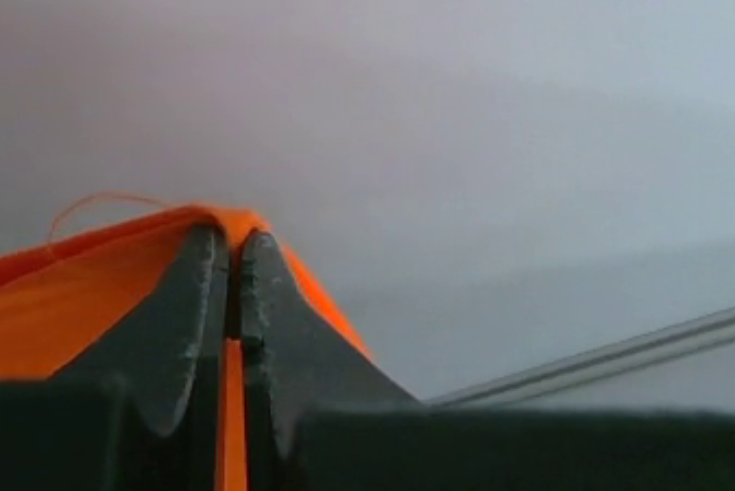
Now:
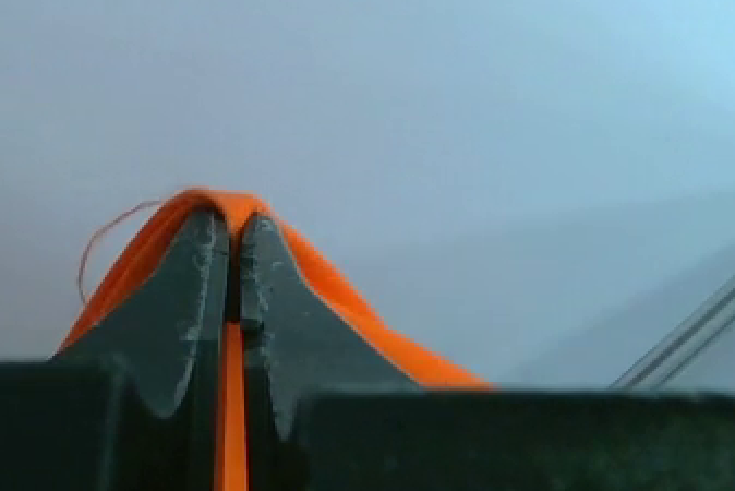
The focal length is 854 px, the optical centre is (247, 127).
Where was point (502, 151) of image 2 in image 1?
[734, 10]
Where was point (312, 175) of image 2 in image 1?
out of view
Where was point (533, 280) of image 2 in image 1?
[704, 154]
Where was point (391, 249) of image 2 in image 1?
[577, 71]
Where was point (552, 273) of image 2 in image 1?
[727, 155]
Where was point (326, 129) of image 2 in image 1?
out of view
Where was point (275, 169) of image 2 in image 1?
out of view
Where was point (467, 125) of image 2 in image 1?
out of view
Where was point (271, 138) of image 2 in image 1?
out of view
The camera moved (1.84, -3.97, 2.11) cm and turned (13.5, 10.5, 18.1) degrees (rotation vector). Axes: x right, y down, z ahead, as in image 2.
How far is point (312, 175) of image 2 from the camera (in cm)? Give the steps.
Same point in image 1: out of view, so can't triangulate
Estimated depth ≈ 59.1 cm
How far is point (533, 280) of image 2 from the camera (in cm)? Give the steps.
Same point in image 1: (704, 154)
Lens distortion: small
With the camera's turn undone = (704, 154) rotated by (-13.5, -10.5, -18.1) degrees = (543, 234)
Parallax in y = 234 − 280 = -46 px
Pixels from centre = 234 − 127 = 107 px
Depth = (focal length × move down − pixels from centre × move ahead) / parallax = (854 × (-3.97) − 107 × 2.11) / (-46) = (-3390.38 − 225.77) / (-46) = -3616.15 / (-46) = 78.6 cm
